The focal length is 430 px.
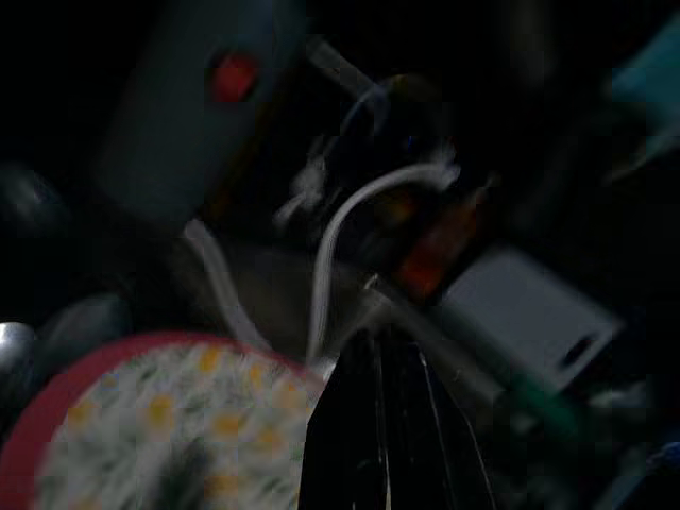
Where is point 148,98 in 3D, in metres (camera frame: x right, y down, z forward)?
(-0.166, -0.132, 0.358)

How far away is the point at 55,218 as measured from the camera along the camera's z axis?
30.2 centimetres

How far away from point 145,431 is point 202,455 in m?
0.03

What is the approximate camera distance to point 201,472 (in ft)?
0.63

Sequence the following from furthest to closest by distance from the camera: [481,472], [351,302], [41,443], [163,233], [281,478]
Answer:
1. [351,302]
2. [163,233]
3. [281,478]
4. [41,443]
5. [481,472]

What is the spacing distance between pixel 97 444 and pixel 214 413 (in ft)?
0.21

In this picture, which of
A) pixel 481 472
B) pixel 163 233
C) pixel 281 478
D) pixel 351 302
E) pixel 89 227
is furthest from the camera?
pixel 351 302

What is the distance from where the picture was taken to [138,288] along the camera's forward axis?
0.30 meters

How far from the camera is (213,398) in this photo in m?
0.23

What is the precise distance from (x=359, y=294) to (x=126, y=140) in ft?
1.50

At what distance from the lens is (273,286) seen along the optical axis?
0.59 metres

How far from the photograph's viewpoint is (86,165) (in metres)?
0.38

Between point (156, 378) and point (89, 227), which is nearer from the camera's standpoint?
point (156, 378)

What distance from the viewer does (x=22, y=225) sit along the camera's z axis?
0.27 metres

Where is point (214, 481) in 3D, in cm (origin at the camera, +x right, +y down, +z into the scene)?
(-5.9, 10.2, 19.2)

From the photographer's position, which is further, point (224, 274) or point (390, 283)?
point (390, 283)

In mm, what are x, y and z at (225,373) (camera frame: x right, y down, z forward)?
(-71, 70, 254)

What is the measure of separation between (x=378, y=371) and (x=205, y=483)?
14.2cm

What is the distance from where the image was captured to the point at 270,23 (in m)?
0.36

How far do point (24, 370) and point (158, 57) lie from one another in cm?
27.1

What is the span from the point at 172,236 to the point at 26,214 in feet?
0.59

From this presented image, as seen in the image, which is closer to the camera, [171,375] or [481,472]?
[481,472]

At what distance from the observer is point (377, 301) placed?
0.75m
